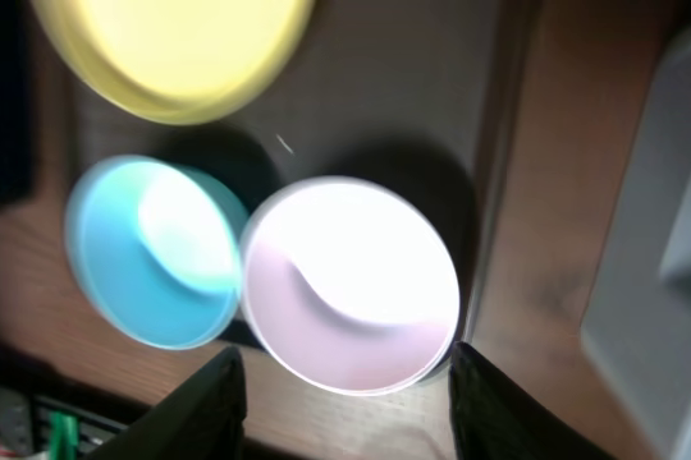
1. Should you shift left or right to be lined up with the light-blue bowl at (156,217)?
Left.
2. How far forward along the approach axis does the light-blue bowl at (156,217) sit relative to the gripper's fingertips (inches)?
7.7 in.
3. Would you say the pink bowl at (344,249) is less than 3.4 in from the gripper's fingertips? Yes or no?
No.
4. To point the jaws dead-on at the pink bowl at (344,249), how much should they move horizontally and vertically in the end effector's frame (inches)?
Right: 0.1 in / down: 1.9 in.
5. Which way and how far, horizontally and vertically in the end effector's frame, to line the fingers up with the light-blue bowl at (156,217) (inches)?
Left: 5.1 in / down: 1.7 in.
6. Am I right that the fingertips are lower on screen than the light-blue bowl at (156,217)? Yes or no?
Yes.
